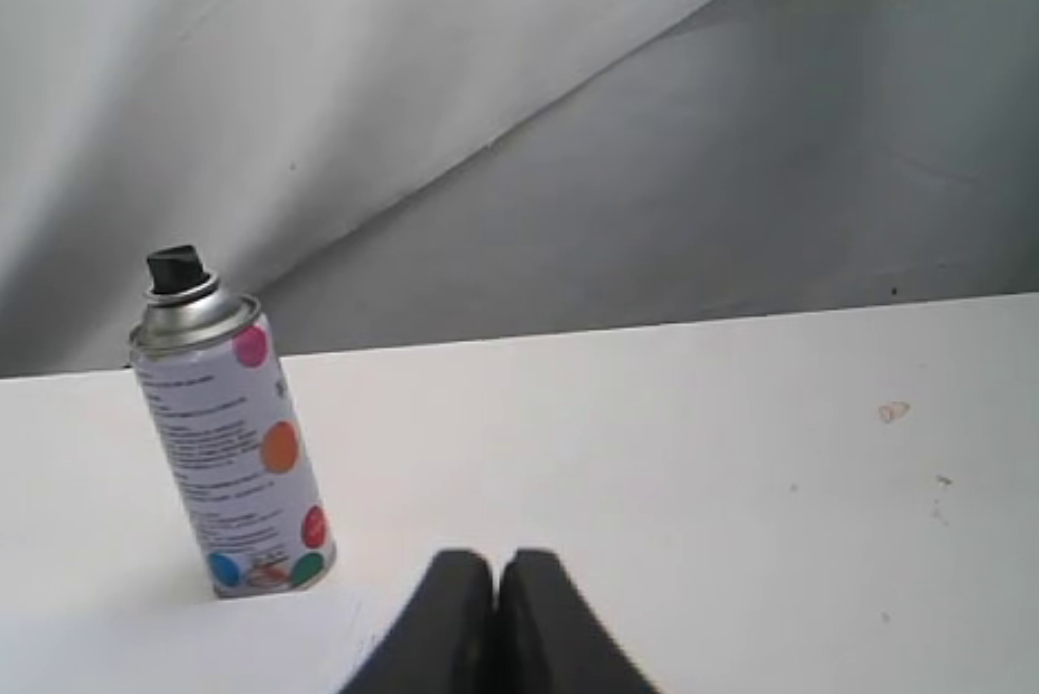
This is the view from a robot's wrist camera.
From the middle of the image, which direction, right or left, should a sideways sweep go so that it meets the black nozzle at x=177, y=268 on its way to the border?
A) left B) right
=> A) left
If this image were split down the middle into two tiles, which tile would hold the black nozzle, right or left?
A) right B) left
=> B) left
